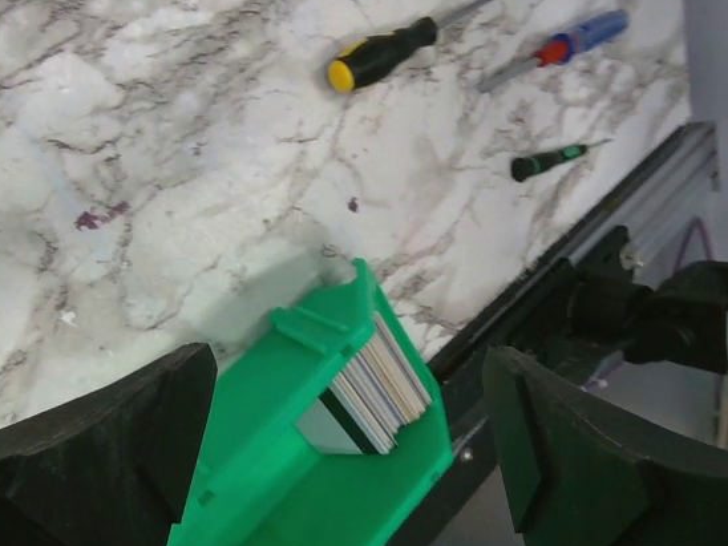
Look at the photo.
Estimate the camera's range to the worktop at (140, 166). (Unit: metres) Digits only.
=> 0.255
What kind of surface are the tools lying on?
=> A white marble-patterned surface
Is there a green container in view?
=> Yes, there is
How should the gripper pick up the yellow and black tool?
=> Grip it across its handle
